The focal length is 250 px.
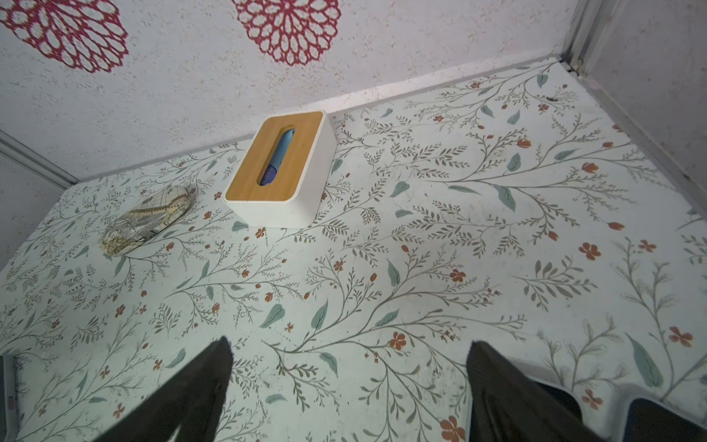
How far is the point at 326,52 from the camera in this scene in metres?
0.447

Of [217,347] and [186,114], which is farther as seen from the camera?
[186,114]

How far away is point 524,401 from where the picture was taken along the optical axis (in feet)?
0.217

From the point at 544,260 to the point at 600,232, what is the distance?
63mm

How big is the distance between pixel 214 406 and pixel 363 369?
0.615 feet

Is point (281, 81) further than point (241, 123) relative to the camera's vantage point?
No

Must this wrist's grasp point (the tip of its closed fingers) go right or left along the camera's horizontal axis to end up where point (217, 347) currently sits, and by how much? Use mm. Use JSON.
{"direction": "left", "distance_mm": 47}

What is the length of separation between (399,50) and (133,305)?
0.580m

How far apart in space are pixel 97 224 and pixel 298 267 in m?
0.491

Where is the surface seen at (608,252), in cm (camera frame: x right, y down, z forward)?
(25.1, 3.4, 24.1)

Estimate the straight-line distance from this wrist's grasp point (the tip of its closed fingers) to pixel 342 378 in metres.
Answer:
0.182

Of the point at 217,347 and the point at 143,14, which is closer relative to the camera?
the point at 217,347

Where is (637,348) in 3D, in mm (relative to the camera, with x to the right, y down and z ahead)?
(233, 102, 201)

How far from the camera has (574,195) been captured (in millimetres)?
278

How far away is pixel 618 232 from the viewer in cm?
24.7

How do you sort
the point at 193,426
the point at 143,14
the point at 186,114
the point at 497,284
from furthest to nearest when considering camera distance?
the point at 186,114
the point at 143,14
the point at 497,284
the point at 193,426

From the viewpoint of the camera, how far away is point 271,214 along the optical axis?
0.338 meters

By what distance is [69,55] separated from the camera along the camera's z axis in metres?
0.444

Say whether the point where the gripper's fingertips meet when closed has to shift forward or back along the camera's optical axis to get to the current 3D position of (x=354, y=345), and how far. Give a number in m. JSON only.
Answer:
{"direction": "forward", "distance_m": 0.164}

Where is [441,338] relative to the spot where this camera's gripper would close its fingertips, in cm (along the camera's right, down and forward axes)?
(8.8, 6.2, 14.6)

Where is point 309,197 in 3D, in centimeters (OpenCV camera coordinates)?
(-5.8, -2.2, 33.8)

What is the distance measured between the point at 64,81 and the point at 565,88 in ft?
2.893

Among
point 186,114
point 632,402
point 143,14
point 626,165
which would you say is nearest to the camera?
point 632,402

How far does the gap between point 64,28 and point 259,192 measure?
1.475ft

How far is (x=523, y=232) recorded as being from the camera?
0.892ft

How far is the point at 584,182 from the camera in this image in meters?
0.283

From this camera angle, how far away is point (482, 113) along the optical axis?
0.382 meters
